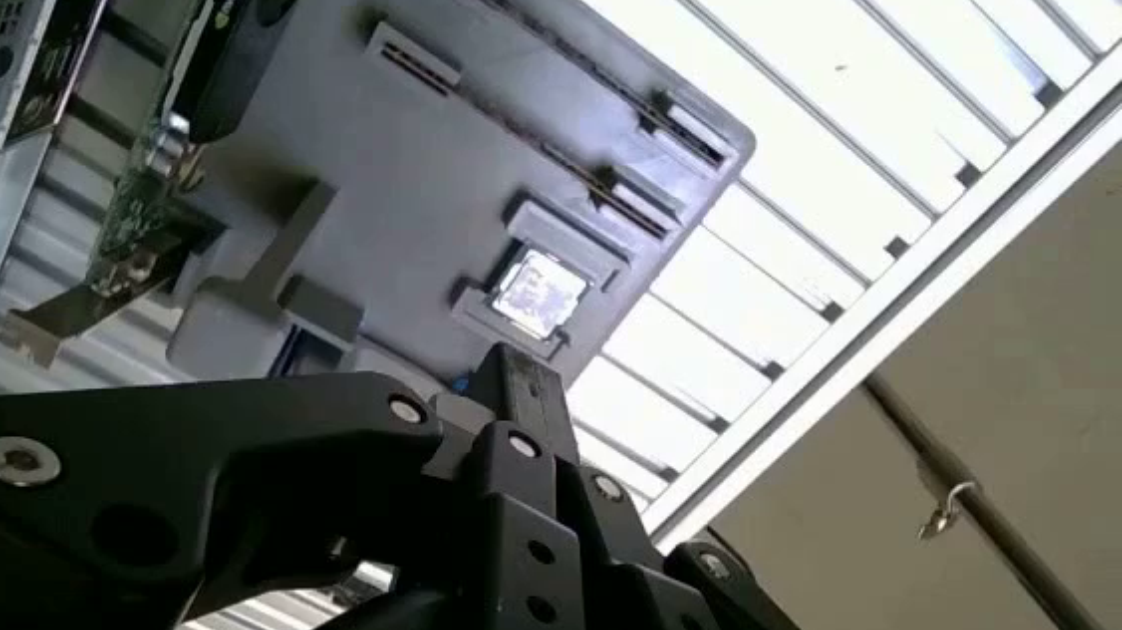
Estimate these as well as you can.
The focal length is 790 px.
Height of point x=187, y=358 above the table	13.3 centimetres.
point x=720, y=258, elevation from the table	0.0 centimetres.
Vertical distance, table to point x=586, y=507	25.2 centimetres.
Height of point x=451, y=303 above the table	0.0 centimetres.
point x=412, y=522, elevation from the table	25.5 centimetres.
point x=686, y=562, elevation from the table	25.9 centimetres.
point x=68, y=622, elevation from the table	29.6 centimetres.
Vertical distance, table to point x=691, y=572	26.1 centimetres.
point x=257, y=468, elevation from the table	27.0 centimetres.
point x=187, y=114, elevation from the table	6.9 centimetres.
